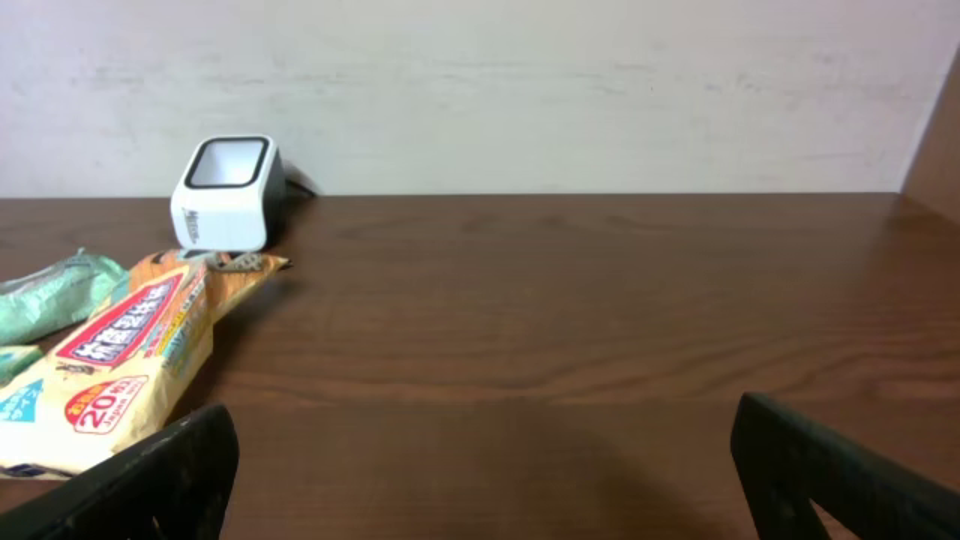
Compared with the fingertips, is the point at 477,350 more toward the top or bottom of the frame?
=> top
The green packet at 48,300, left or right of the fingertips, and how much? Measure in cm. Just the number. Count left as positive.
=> 33.0
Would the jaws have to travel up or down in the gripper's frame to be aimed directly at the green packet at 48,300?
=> down
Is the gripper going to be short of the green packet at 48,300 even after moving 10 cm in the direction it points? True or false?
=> true
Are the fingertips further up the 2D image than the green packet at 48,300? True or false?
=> false
